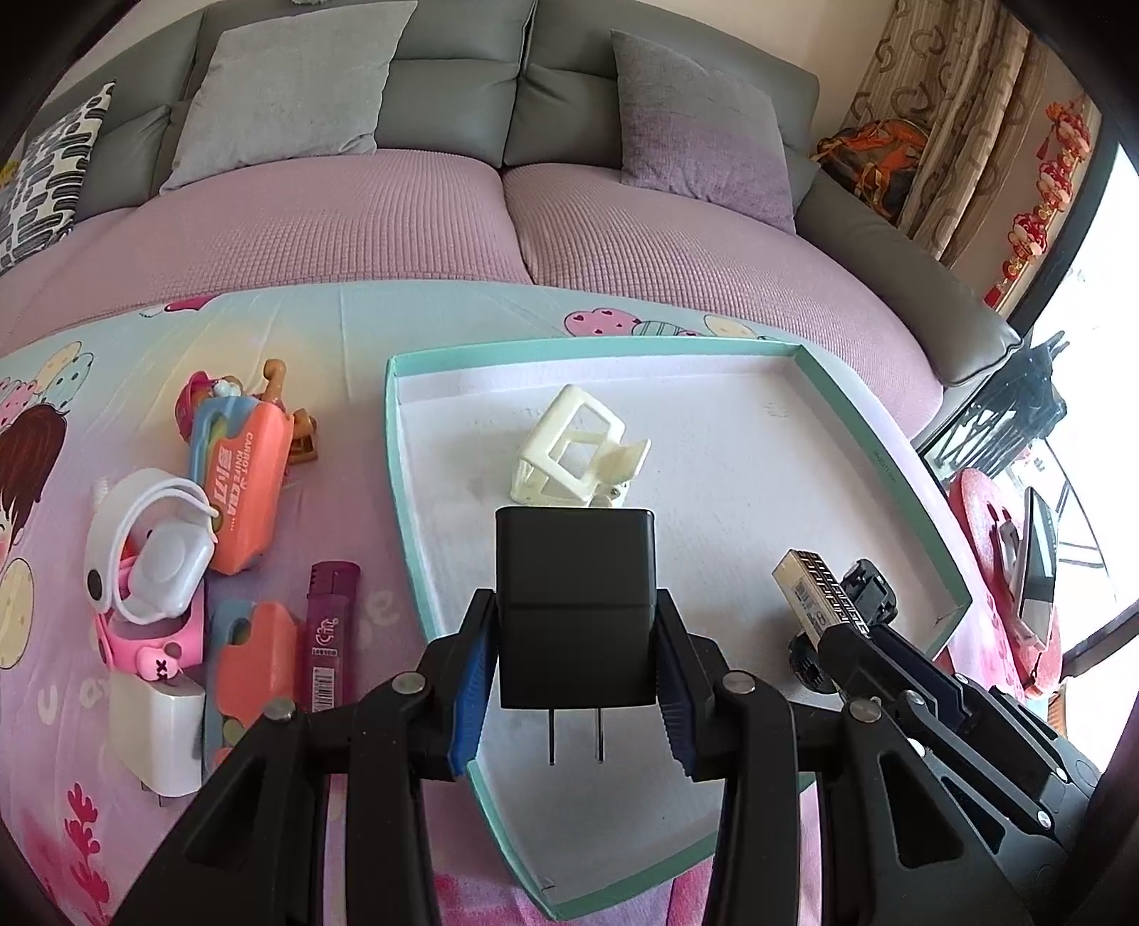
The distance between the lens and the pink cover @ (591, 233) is 424 millimetres.
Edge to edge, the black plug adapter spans 38 millimetres.
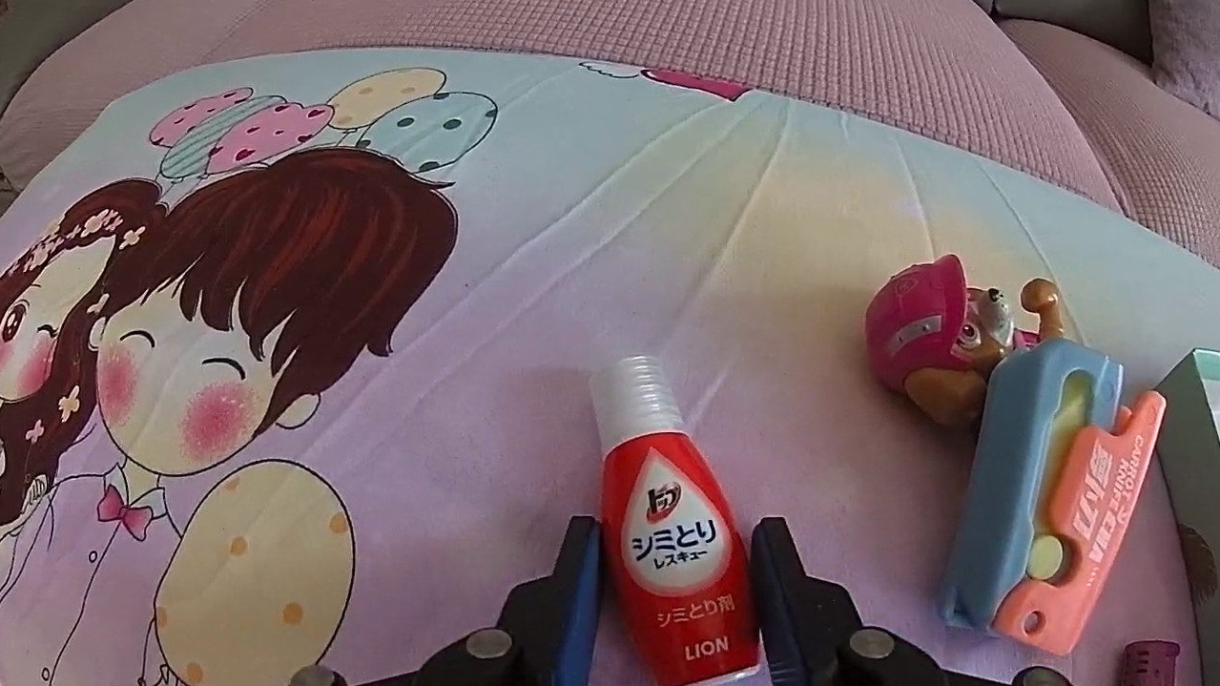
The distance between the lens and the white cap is 129 millimetres.
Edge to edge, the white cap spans 18 millimetres.
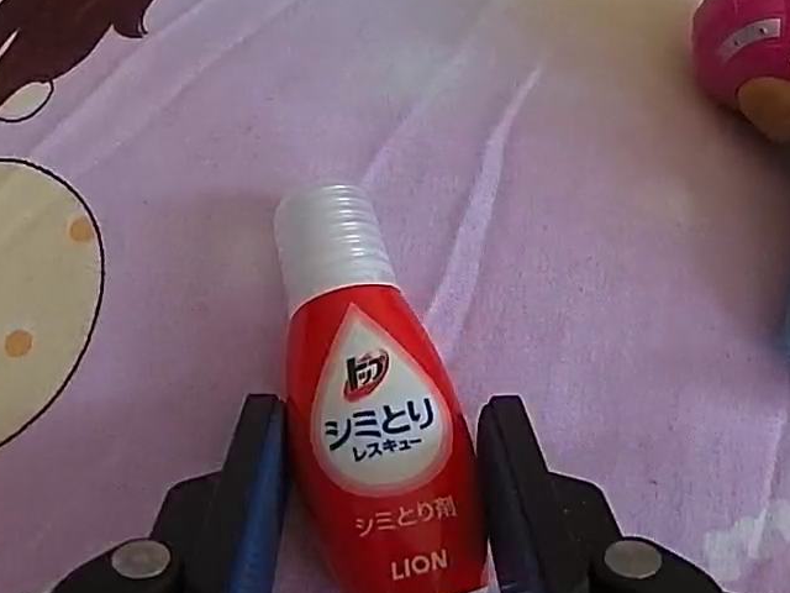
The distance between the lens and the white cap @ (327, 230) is 131 millimetres.
